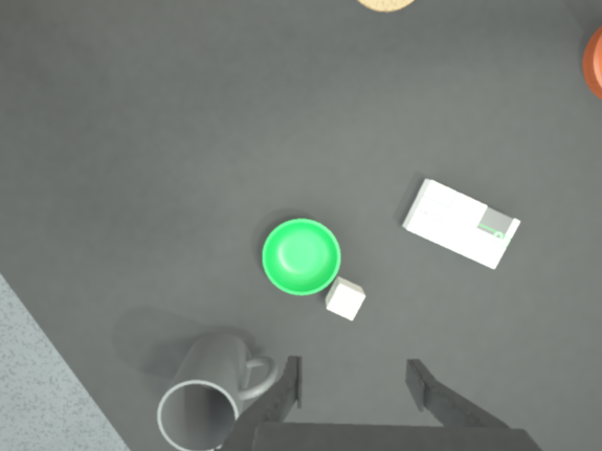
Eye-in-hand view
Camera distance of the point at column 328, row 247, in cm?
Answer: 46.9 centimeters
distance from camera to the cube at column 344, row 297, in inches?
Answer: 17.9 inches
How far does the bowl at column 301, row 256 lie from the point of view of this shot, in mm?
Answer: 476 millimeters
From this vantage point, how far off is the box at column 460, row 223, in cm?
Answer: 45.0 centimeters
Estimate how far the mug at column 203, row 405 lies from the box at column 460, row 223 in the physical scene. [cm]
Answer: 34.6 centimeters
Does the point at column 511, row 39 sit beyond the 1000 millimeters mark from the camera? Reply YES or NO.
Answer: NO
